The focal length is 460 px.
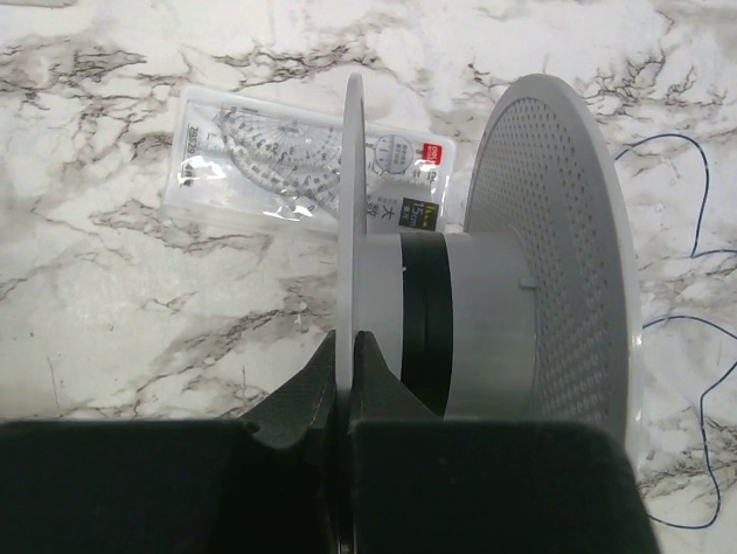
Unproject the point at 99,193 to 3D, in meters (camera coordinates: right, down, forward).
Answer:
(-0.161, -0.050, 0.274)

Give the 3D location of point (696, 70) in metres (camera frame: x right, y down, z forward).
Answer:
(0.241, -0.152, 0.332)

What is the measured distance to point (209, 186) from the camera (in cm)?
28.2

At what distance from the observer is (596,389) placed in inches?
4.63

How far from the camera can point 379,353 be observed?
0.12 metres

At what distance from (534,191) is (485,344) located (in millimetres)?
53

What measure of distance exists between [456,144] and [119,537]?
30.6 cm

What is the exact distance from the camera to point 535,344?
15.3 centimetres

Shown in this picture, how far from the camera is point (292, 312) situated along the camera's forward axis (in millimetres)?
292

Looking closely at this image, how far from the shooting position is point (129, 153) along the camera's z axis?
0.28 meters

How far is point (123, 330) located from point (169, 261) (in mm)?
50

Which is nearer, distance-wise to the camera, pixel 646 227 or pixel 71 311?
pixel 71 311

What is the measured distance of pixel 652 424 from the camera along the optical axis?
33.1 centimetres

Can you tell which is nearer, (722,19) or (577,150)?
(577,150)

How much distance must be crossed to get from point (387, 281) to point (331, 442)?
4.95 inches

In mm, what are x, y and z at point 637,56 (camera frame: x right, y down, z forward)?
(193, -158, 325)

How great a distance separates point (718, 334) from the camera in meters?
0.34

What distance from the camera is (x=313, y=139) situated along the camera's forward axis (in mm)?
289

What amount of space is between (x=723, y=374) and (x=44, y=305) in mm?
470

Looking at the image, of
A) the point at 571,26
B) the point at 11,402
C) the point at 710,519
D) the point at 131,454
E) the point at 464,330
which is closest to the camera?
the point at 131,454

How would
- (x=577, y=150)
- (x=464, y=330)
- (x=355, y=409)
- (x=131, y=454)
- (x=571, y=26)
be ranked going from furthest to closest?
(x=571, y=26) > (x=464, y=330) > (x=577, y=150) > (x=355, y=409) > (x=131, y=454)

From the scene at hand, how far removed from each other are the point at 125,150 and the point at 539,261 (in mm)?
249

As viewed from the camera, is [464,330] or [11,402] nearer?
[464,330]
